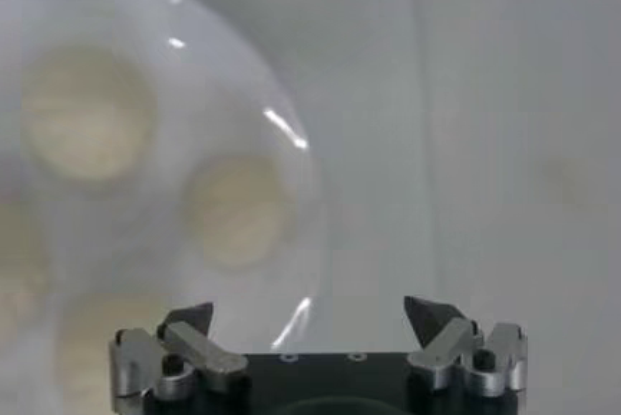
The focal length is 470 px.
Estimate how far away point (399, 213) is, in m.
0.491
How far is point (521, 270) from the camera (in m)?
0.471
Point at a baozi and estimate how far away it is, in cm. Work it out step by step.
Location: (235, 210)
Edge pixels: (219, 162), (255, 262)
Size in pixels = √((255 - 219)² + (262 - 162)²) = 106 px
Real size ≈ 8.1 cm
Distance = focal length · real size / size in pixels = 470 · 8.1 / 106 = 35.9 cm
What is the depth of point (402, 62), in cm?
51.6
